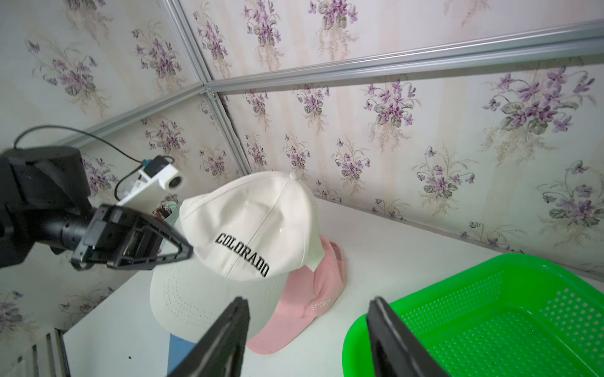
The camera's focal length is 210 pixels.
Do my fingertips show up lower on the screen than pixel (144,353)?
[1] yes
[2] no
[2]

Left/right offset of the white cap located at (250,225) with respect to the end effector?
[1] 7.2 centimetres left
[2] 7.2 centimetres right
[1]

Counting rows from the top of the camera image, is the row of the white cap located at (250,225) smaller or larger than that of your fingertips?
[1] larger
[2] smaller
[2]

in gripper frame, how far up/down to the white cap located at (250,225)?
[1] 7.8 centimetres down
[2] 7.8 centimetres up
[1]

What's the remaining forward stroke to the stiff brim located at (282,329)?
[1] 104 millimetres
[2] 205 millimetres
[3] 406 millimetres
[2]

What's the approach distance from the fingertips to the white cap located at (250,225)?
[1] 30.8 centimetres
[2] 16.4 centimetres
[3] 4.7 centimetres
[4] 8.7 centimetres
[2]

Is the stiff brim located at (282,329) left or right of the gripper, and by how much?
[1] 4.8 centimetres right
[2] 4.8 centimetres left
[2]

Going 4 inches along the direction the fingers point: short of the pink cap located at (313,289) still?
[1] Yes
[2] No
[1]

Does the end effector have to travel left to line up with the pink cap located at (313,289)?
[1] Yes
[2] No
[2]

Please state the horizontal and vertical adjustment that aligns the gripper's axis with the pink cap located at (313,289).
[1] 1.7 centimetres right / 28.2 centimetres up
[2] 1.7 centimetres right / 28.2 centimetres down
[2]

